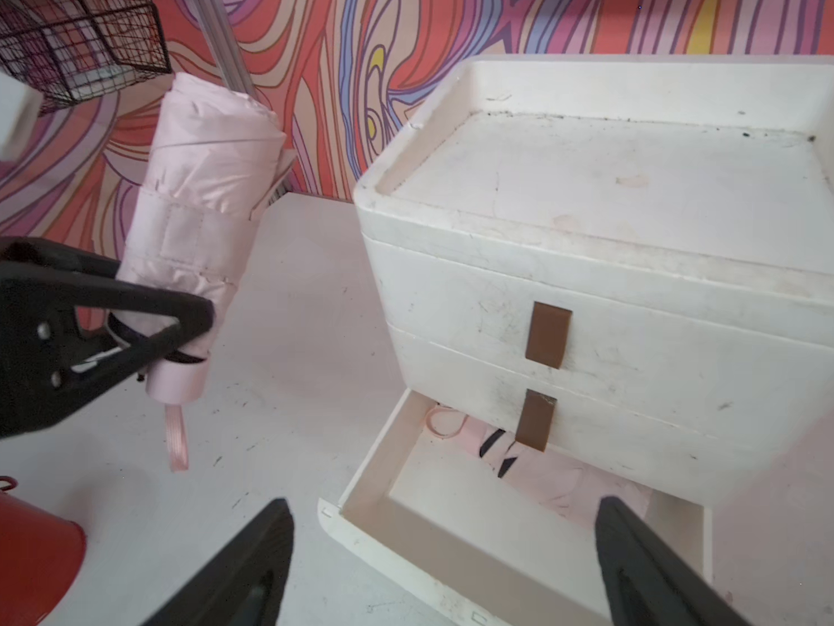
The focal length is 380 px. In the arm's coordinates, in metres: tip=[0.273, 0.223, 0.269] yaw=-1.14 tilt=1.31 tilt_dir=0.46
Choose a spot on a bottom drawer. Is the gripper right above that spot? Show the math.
Bottom drawer: pixel (453, 556)
Going straight down, the gripper lands: below the picture
Error right in the picture: about -0.021 m
Error up in the picture: about 0.068 m
Picture right, in the arm's axes = (cos(yaw), sin(yaw)) = (cos(-1.14), sin(-1.14)) = (0.418, -0.909)
Picture up, in the arm's axes = (-sin(yaw), cos(yaw)) = (0.909, 0.418)
Move = error right * picture right + error up * picture up = -0.021 * (0.418, -0.909) + 0.068 * (0.909, 0.418) = (0.053, 0.048) m
New position = tip + move = (0.273, 0.223) + (0.053, 0.048) = (0.326, 0.271) m
Distance to move = sqrt(0.053^2 + 0.048^2) = 0.072 m
Lined up (within 0.02 m)? 0.072 >= 0.02, so no
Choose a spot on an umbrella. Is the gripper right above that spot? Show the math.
Umbrella: pixel (196, 202)
Going straight down, the gripper lands: below the picture
Error right in the picture: about -0.134 m
Error up in the picture: about 0.143 m
Picture right, in the arm's axes = (cos(yaw), sin(yaw)) = (cos(-1.14), sin(-1.14)) = (0.418, -0.909)
Picture up, in the arm's axes = (-sin(yaw), cos(yaw)) = (0.909, 0.418)
Move = error right * picture right + error up * picture up = -0.134 * (0.418, -0.909) + 0.143 * (0.909, 0.418) = (0.074, 0.182) m
New position = tip + move = (0.273, 0.223) + (0.074, 0.182) = (0.347, 0.405) m
Distance to move = sqrt(0.074^2 + 0.182^2) = 0.196 m
Lined up (within 0.02 m)? 0.196 >= 0.02, so no
